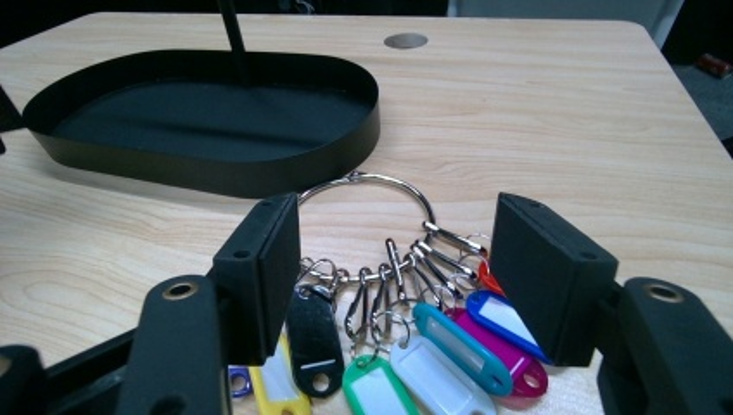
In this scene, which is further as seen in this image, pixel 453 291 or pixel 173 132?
pixel 173 132

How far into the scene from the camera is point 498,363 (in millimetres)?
136

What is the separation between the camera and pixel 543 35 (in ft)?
1.338

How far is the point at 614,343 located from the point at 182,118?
1.131 feet

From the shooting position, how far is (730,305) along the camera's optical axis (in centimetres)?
16.5

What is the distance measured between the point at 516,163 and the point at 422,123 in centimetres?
8.0

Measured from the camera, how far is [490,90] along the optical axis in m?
0.325

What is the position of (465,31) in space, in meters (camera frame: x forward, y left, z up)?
(0.431, -0.115, 0.202)

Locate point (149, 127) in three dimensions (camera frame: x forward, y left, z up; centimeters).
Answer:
(32.0, 18.5, 6.9)

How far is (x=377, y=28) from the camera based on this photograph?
46.1 centimetres

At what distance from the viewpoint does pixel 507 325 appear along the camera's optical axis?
160mm

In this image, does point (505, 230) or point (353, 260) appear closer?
point (505, 230)

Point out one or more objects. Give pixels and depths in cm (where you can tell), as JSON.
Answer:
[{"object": "pale wood-grain table", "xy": [535, 111], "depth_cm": 29.6}, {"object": "keys", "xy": [405, 329], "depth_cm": 16.6}, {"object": "shiny metal ring", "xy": [367, 185]}]

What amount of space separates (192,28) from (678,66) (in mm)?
2053

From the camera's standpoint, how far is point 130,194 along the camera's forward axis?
25.5cm

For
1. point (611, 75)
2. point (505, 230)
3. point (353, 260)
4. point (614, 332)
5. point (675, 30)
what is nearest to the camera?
point (614, 332)

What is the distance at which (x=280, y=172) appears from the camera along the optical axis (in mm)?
228

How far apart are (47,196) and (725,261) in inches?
16.00
